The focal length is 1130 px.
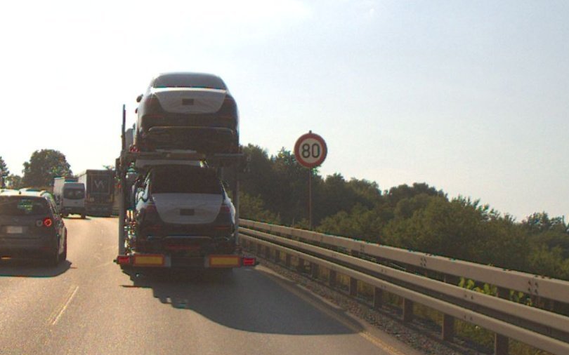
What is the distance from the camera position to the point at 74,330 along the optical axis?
12.8 m

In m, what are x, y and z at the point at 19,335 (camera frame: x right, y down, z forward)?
(-2.89, 1.64, 12.18)

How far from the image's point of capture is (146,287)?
63.2 feet

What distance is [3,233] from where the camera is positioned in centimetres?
2318

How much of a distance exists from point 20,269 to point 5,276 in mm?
2219

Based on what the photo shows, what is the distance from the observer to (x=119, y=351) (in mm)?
11183

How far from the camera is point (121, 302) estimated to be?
53.6 feet

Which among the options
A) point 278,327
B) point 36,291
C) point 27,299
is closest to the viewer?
point 278,327

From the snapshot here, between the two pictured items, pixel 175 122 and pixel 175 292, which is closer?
pixel 175 292

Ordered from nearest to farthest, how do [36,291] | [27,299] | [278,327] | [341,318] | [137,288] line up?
[278,327]
[341,318]
[27,299]
[36,291]
[137,288]

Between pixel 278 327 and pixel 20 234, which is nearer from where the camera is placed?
pixel 278 327

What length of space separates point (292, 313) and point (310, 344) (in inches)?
121

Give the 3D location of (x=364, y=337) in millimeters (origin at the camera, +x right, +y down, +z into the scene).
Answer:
(902, 1721, 12847)

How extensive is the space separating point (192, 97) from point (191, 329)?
7290mm

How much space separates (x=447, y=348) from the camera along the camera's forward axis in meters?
12.2

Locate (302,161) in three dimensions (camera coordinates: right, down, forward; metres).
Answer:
(0.39, -0.34, 25.24)

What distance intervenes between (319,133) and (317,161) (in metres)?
0.67

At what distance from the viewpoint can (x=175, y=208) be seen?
1985cm

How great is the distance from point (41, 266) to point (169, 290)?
5833mm

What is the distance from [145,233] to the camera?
65.4ft

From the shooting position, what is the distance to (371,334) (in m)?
13.3

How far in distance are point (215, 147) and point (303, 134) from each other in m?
2.25

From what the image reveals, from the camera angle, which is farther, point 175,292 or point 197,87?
point 197,87
